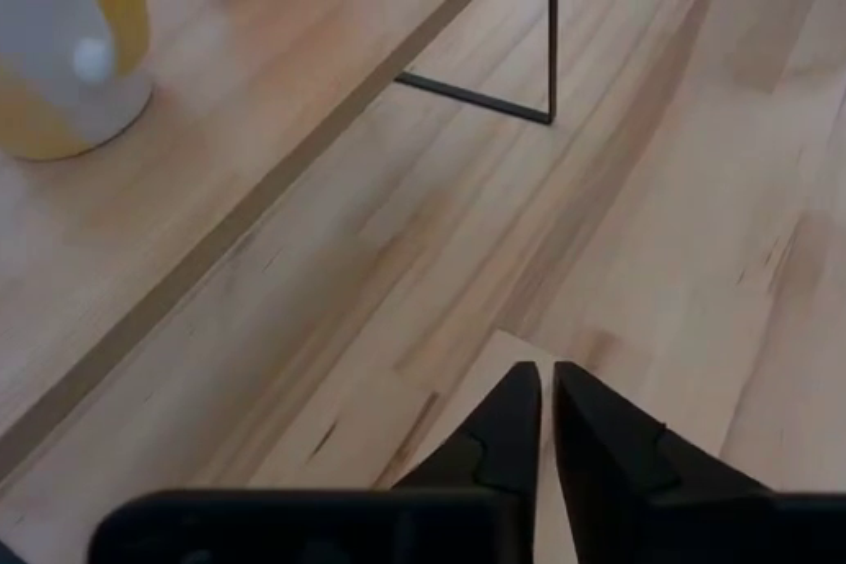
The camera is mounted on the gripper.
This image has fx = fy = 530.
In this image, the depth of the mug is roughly 170mm.
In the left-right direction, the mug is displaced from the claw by 152mm left.
